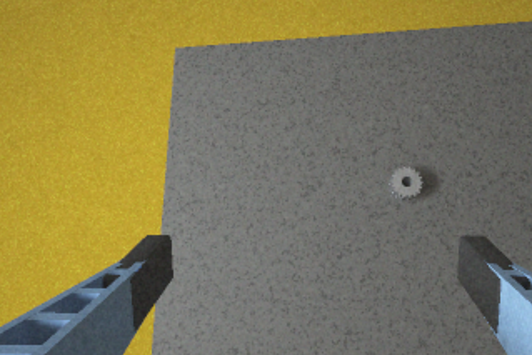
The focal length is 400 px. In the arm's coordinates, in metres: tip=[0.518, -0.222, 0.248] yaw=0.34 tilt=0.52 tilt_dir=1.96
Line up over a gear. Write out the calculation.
Gear: at (407, 180)
Going straight down, the gripper lands at: (322, 276)
Error right in the picture: about 0.072 m
Error up in the picture: about 0.075 m
Picture right, in the arm's axes = (cos(yaw), sin(yaw)) = (cos(0.34), sin(0.34)) = (0.943, 0.333)
Picture up, in the arm's axes = (-sin(yaw), cos(yaw)) = (-0.333, 0.943)
Move = error right * picture right + error up * picture up = 0.072 * (0.943, 0.333) + 0.075 * (-0.333, 0.943) = (0.043, 0.095) m
Goal = tip + move = (0.518, -0.222) + (0.043, 0.095) = (0.561, -0.127) m
Length of the move = sqrt(0.043^2 + 0.095^2) = 0.104 m
Already lined up (within 0.02 m)? 0.104 >= 0.02, so no
